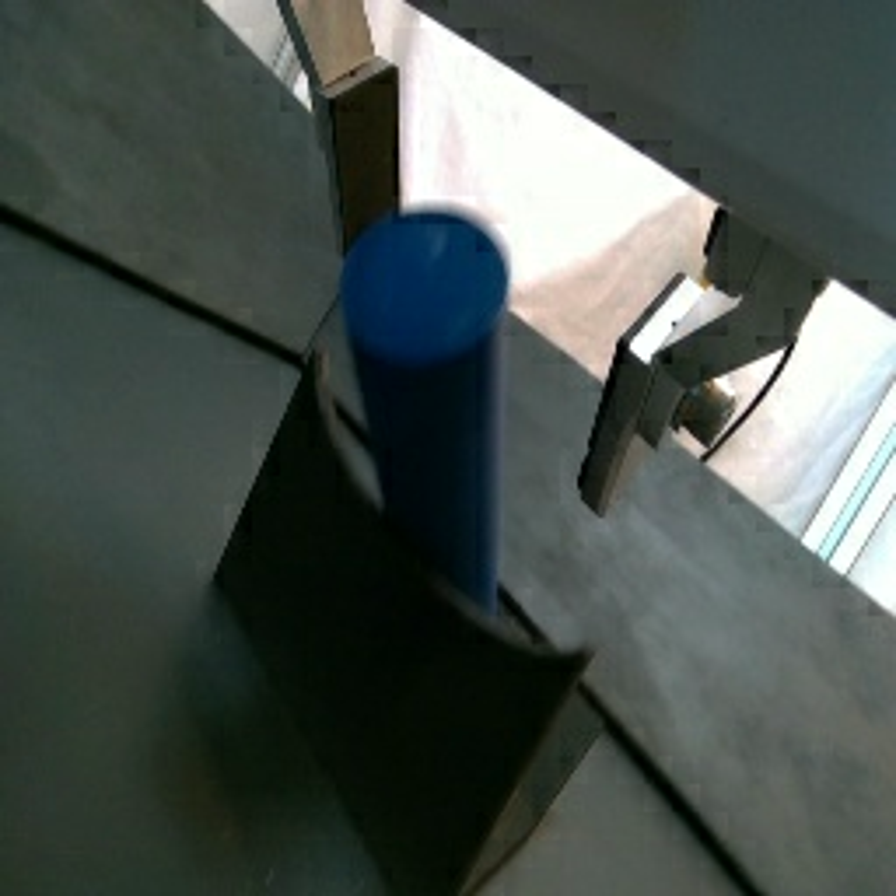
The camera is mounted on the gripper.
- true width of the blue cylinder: 3.3 centimetres
